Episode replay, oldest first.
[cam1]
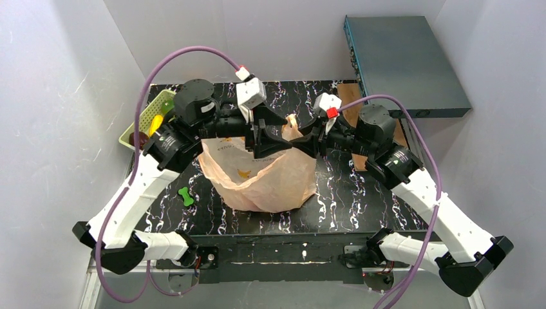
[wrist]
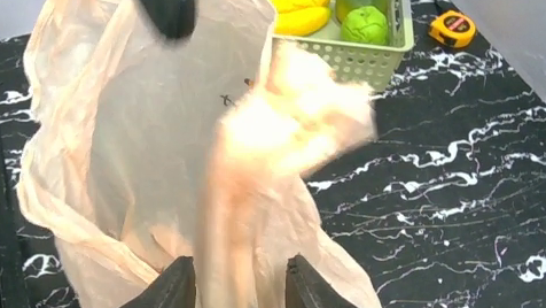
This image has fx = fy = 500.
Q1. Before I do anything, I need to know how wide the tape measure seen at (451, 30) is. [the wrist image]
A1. ~62 millimeters

